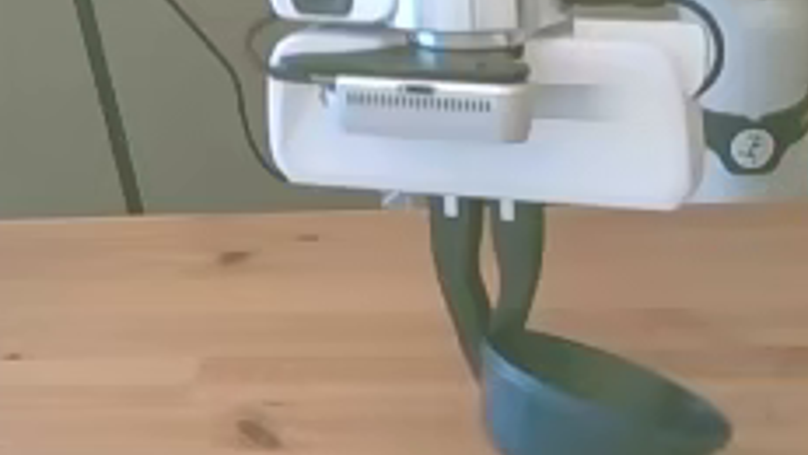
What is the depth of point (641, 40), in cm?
58.0
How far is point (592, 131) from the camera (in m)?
0.591
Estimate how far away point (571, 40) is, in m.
0.586
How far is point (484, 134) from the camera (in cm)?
60.6
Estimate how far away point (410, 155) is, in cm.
62.1
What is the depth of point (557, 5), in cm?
57.9
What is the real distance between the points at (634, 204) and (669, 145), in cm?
3.3
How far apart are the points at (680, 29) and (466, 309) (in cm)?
17.2
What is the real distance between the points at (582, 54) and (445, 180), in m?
0.090
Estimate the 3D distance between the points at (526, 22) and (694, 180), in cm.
10.0
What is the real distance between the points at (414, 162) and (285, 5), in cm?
8.9
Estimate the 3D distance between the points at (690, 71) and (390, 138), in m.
0.140
